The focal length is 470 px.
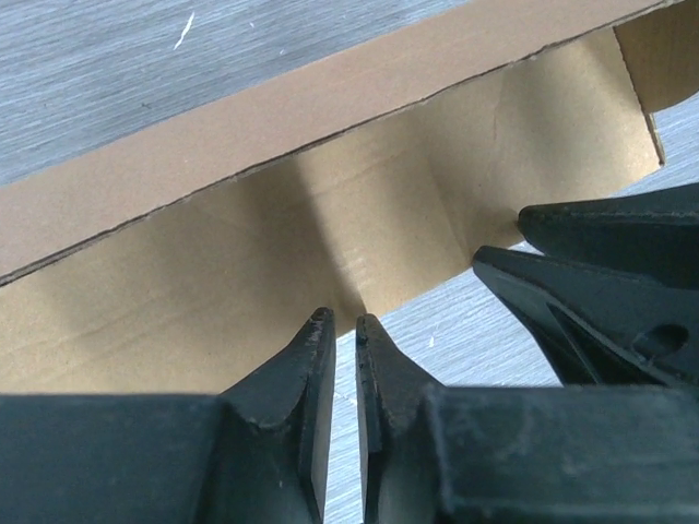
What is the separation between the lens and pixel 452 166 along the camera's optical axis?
0.15 metres

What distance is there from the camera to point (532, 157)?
158 millimetres

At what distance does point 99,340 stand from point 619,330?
0.437 ft

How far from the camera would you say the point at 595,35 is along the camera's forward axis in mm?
158

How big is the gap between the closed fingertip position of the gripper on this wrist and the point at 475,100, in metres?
0.08

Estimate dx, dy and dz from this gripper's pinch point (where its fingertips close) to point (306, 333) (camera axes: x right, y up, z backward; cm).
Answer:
(-0.9, 0.0, 2.9)

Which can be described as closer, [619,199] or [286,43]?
[619,199]

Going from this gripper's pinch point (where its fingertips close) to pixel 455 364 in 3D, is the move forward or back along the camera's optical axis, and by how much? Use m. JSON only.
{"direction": "forward", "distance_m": 0.216}

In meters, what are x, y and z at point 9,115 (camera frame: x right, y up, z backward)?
(-0.205, 0.088, -0.282)

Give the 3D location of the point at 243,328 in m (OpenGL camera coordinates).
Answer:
(-0.033, -0.020, -0.145)

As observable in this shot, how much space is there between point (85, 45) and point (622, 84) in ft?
0.96

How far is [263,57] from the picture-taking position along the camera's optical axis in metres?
0.31

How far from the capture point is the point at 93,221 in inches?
3.66

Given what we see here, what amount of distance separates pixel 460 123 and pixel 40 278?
0.13m

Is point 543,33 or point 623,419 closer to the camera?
point 623,419

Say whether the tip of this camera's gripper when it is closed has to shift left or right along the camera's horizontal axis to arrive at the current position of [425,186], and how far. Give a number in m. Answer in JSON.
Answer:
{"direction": "right", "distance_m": 0.026}

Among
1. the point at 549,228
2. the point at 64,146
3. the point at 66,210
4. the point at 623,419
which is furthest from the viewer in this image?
the point at 64,146

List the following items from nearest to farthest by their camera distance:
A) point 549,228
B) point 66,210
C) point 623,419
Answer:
1. point 623,419
2. point 66,210
3. point 549,228

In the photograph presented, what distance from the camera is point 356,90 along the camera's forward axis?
0.11 meters

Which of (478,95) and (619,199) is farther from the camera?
(478,95)

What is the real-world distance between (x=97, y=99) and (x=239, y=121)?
228mm

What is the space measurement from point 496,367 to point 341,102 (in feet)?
1.03

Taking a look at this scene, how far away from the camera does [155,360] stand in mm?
141

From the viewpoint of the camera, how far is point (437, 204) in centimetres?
15.3

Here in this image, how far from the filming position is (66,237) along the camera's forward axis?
91 mm

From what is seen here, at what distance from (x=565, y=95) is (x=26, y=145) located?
0.30 m

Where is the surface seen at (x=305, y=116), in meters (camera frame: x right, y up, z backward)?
(-0.010, 0.033, -0.106)
